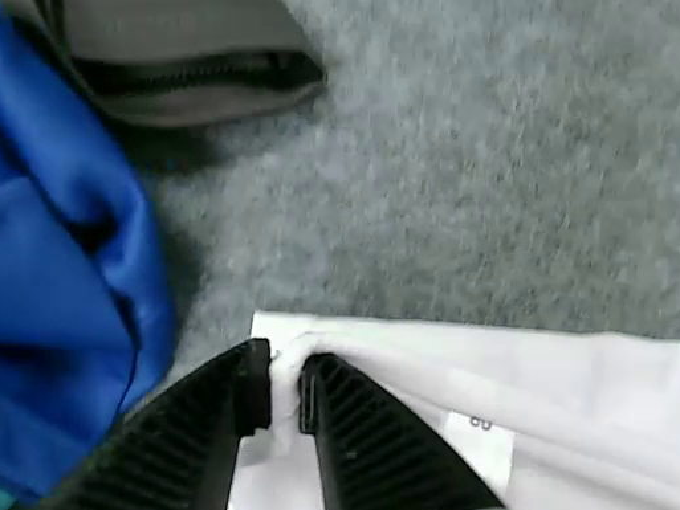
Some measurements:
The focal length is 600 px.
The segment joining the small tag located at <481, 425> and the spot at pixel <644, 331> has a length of 7.3 cm.
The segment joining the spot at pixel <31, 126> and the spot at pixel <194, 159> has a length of 5.4 cm.
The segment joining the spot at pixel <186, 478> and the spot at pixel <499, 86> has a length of 15.2 cm.
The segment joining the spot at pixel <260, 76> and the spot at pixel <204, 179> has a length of 3.5 cm.
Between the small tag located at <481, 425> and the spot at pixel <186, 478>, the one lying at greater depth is the small tag located at <481, 425>.
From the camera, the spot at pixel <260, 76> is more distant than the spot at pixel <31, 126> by 4.1 cm.
